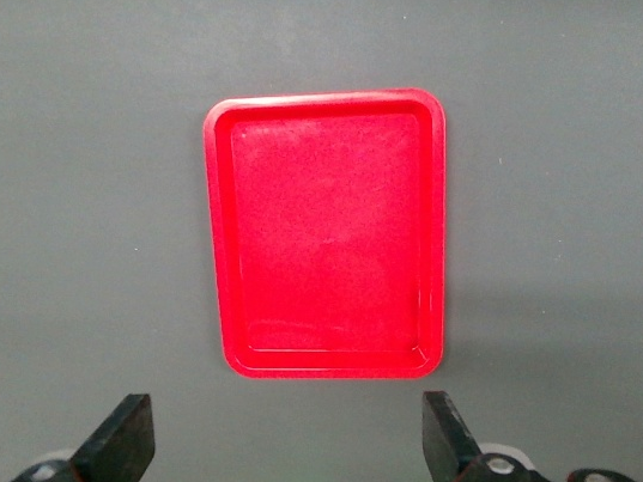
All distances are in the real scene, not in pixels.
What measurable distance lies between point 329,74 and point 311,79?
0.069 ft

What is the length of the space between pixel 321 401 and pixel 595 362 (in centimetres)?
34.2

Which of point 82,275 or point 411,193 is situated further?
point 82,275

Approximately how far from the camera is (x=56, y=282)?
23.76 inches

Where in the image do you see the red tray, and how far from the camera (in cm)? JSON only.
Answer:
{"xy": [326, 231], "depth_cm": 55.9}

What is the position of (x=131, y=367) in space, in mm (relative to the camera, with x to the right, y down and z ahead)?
(-256, 171, 617)

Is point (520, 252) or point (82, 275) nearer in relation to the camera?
point (520, 252)

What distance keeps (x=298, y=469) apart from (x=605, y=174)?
1.743 ft

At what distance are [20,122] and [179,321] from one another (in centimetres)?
31.3

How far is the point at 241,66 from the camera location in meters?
0.532

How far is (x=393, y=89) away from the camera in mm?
523

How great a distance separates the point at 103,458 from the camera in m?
0.117

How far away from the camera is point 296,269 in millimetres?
571

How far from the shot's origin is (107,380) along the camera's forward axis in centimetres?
62.4

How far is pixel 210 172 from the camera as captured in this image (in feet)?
1.762

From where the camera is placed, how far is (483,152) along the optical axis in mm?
527

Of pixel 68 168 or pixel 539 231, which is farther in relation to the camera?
pixel 68 168

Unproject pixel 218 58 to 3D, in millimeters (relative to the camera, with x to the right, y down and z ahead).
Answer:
(-118, -210, 533)
